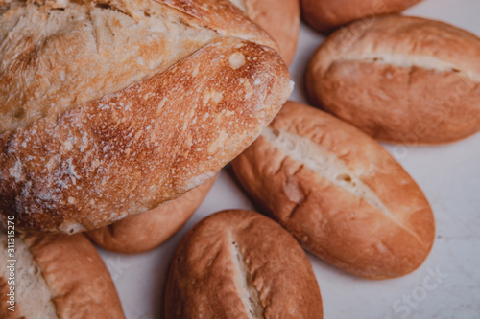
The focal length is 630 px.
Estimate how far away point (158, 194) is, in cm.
31.8
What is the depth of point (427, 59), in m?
0.370
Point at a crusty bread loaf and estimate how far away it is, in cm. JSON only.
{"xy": [338, 193], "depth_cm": 35.2}
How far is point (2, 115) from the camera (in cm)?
31.3
